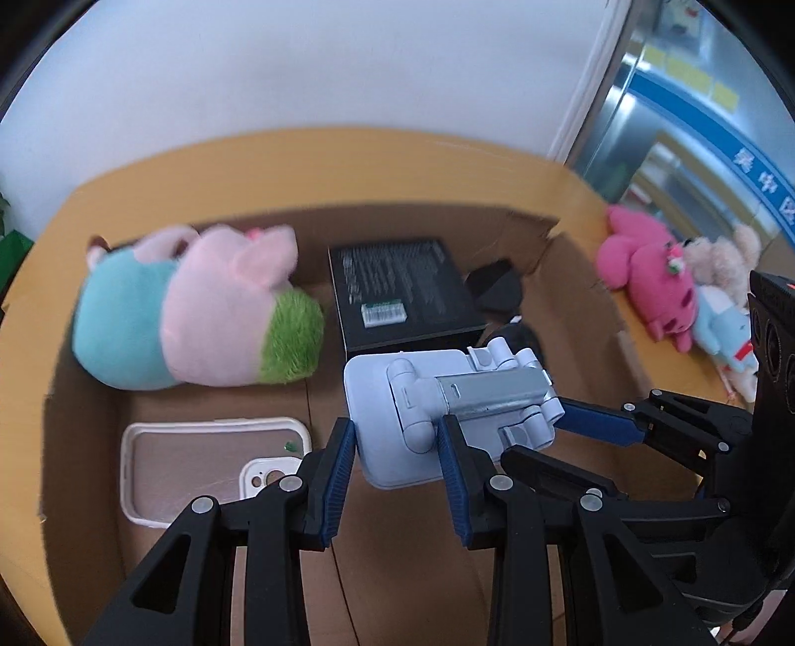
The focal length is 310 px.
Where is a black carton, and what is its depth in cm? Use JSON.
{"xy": [402, 297], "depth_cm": 21.3}
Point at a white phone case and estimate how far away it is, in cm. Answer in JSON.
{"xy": [198, 462], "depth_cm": 16.4}
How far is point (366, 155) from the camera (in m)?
0.454
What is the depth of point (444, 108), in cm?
54.9
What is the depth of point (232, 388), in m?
0.198
